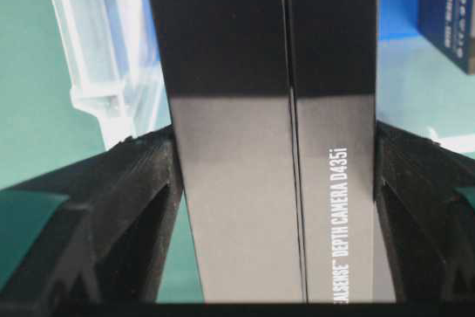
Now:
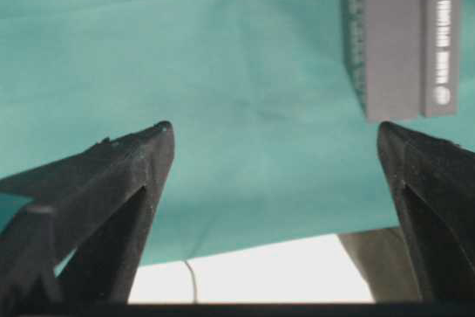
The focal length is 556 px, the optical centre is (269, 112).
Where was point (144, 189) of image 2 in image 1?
on the gripper
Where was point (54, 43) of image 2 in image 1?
out of view
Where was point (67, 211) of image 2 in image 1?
on the gripper
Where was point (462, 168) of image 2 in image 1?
on the gripper
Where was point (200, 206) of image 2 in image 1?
out of view
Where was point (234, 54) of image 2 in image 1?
hidden
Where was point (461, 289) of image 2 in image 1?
on the gripper
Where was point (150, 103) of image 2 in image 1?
hidden
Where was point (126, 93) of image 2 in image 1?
hidden
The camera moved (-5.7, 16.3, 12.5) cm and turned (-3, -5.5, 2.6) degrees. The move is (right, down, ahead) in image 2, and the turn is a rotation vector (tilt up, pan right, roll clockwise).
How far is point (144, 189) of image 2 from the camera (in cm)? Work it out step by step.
Match in image 1: it moves with the camera, so can't triangulate
Estimated depth ≈ 14.3 cm
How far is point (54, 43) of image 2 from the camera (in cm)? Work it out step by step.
Match in image 1: out of view, so can't triangulate
Estimated depth ≈ 38.8 cm
